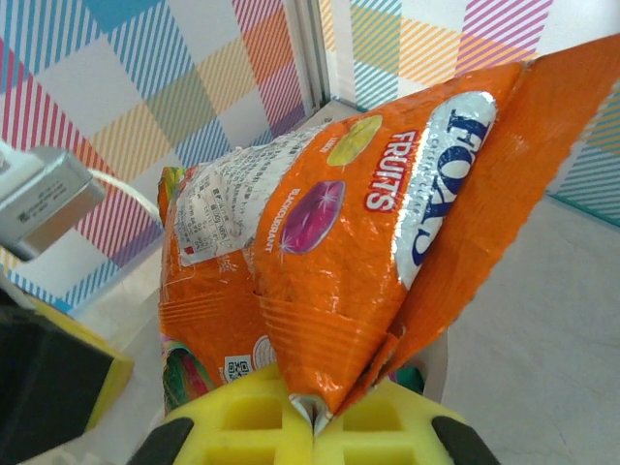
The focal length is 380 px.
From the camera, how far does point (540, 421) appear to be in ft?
1.19

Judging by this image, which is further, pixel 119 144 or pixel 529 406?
pixel 119 144

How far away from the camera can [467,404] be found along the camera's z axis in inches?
14.95

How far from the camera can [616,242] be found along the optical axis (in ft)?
1.47

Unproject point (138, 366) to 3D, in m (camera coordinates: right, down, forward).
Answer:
(-0.203, 0.161, 0.460)

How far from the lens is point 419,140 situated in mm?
71

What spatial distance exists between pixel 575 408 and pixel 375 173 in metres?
0.42

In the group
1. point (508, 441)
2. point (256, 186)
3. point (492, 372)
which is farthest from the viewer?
point (492, 372)

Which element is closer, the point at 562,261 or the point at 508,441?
the point at 508,441

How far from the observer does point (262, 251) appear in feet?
0.26

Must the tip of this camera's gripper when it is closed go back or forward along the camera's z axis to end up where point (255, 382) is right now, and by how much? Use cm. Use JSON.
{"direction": "back", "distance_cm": 1.7}

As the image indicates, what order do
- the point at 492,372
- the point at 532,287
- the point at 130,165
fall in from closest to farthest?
the point at 492,372 → the point at 532,287 → the point at 130,165

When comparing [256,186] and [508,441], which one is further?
[508,441]

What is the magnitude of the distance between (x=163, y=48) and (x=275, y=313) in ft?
1.67

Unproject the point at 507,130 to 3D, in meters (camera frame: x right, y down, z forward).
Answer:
(0.036, -0.018, 0.067)

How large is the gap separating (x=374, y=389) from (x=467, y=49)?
0.51 m

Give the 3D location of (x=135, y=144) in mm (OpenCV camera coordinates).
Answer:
(-233, -122, 517)

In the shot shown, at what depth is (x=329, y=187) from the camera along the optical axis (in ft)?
0.25

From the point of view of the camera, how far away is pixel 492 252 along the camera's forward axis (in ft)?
0.20

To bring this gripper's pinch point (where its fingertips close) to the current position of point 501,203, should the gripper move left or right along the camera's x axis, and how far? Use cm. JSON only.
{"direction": "right", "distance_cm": 3.1}

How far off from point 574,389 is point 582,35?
0.35m

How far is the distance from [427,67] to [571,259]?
0.31 metres

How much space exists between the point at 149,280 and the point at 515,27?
1.784 feet

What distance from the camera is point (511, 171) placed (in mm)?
63

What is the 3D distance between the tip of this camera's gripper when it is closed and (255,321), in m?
0.02

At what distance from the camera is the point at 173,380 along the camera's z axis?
5.13 inches

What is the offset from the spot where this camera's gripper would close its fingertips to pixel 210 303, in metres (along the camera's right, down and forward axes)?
(-0.030, -0.014, 0.022)
